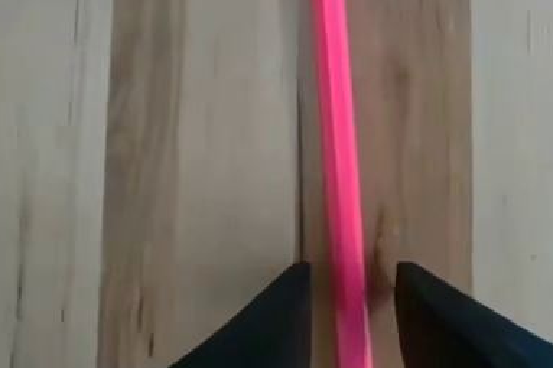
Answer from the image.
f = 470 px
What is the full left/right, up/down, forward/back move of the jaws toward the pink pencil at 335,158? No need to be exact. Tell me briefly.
Shift 1 cm left, 3 cm up and 1 cm forward.
